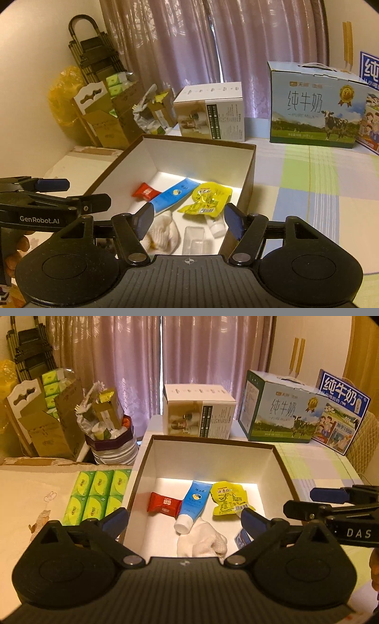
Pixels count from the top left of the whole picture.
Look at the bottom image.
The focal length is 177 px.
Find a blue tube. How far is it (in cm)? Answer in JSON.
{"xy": [193, 505], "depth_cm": 32.3}
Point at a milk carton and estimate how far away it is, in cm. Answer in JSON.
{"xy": [277, 408], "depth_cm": 44.5}
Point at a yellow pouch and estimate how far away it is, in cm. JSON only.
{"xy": [225, 498], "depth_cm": 34.2}
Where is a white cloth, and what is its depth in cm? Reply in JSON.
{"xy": [201, 540], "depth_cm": 24.6}
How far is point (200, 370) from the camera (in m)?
1.250
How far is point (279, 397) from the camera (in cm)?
41.8
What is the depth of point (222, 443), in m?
0.327
